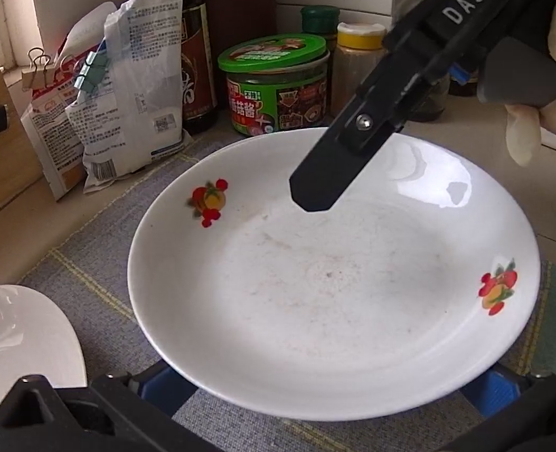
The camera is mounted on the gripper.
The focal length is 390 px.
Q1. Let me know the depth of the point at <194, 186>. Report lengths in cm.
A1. 19.5 cm

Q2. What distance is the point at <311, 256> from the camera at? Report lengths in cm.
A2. 17.8 cm

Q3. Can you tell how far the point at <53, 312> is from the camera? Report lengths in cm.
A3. 18.5 cm

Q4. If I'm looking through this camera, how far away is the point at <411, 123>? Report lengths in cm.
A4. 37.8 cm

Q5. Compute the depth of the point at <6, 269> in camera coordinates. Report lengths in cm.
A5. 26.2 cm

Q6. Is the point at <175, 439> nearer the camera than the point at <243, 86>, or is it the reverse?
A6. The point at <175, 439>

